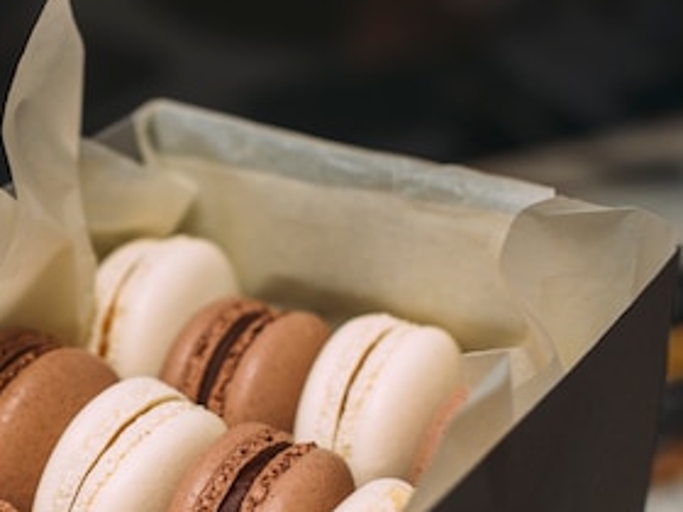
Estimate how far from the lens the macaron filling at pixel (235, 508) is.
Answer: Looks like 0.685 meters.
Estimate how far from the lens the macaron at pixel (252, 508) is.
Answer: Looks like 0.684 meters.
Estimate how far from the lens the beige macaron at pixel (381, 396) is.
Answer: Looks like 0.723 meters.
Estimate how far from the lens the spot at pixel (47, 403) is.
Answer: Looks like 0.723 meters.
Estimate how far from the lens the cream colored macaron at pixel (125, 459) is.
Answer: Looks like 0.700 meters.
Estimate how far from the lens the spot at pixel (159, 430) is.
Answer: Looks like 0.709 meters.
